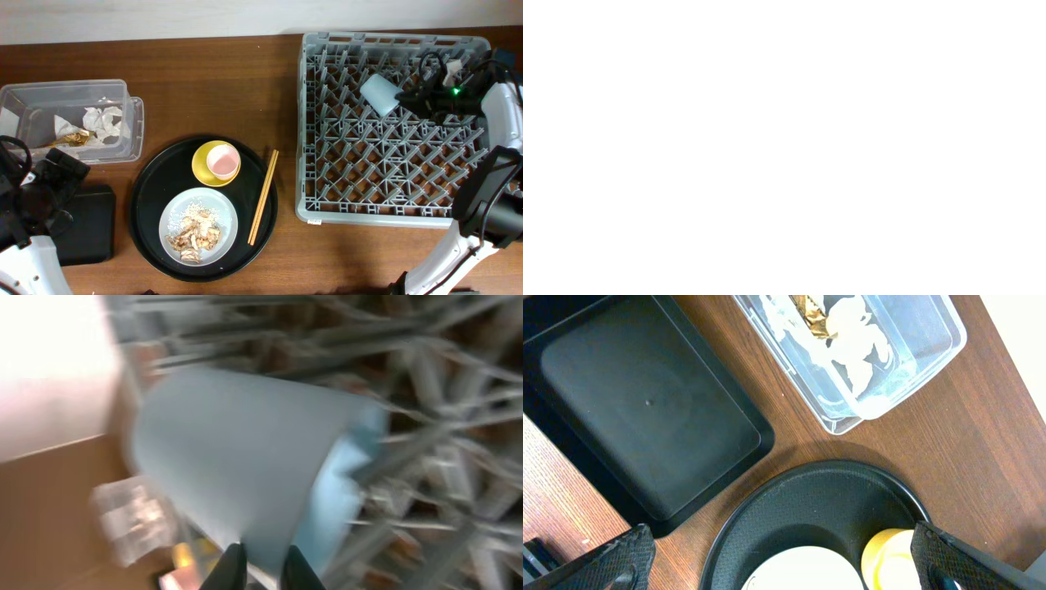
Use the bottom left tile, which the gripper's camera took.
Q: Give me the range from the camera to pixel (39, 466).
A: 94.1 cm
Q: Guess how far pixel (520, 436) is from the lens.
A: 13.7 cm
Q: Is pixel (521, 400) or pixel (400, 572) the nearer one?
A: Pixel (521, 400)
